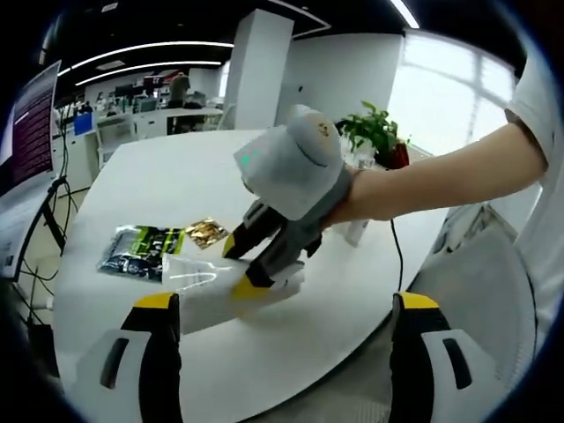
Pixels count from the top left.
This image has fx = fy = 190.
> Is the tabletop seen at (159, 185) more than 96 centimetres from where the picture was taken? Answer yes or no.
No
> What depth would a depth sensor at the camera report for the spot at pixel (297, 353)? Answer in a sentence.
Its depth is about 17.6 centimetres.
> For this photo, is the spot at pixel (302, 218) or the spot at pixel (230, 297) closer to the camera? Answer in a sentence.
The spot at pixel (302, 218) is nearer the lens.
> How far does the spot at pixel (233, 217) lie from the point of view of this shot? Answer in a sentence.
It's 37.3 centimetres away.
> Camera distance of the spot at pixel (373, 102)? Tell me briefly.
Estimated at 217.2 centimetres.
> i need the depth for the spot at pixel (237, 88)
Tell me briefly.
Looks like 239.1 centimetres.
